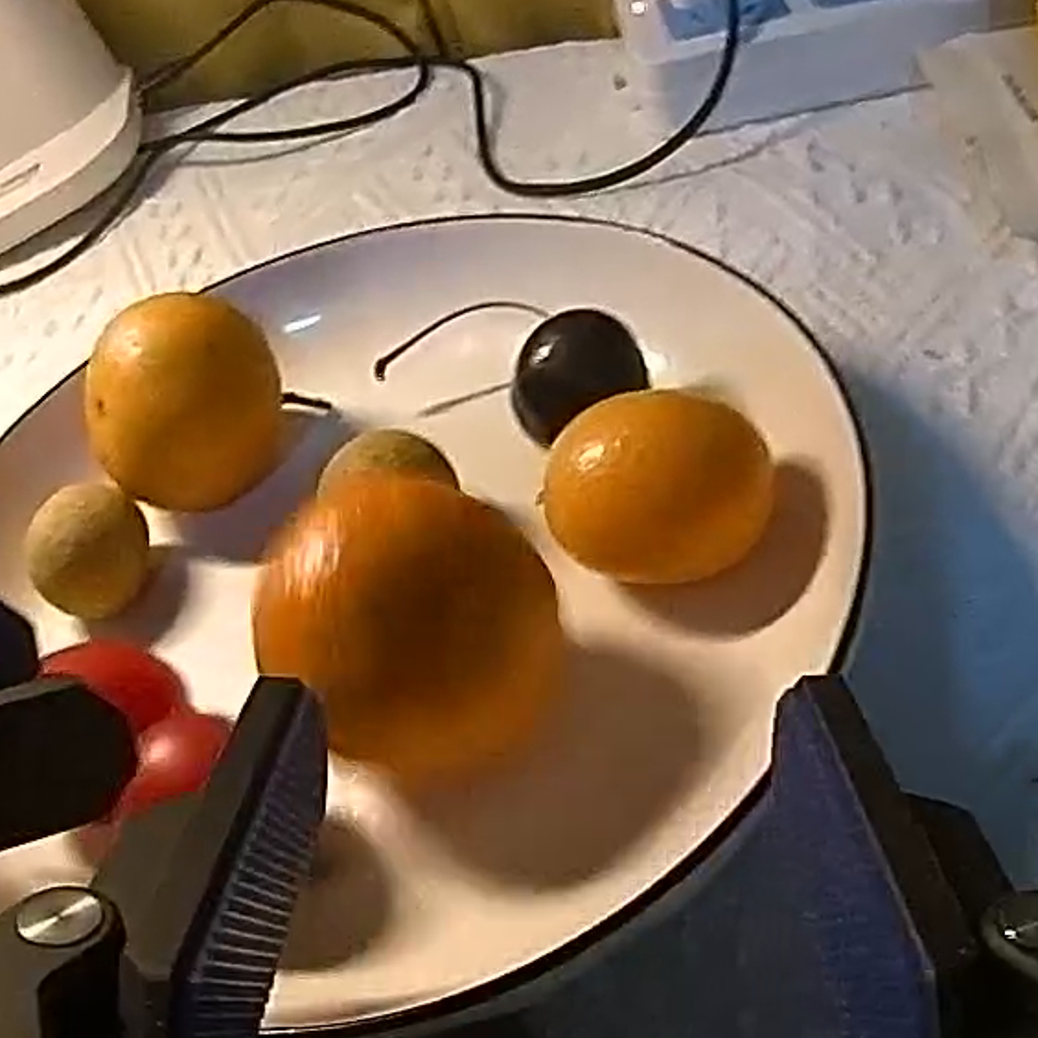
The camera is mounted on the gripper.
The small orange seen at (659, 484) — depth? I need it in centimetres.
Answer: 17.3 cm.
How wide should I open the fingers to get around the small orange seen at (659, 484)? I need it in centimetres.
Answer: 3.7 cm.
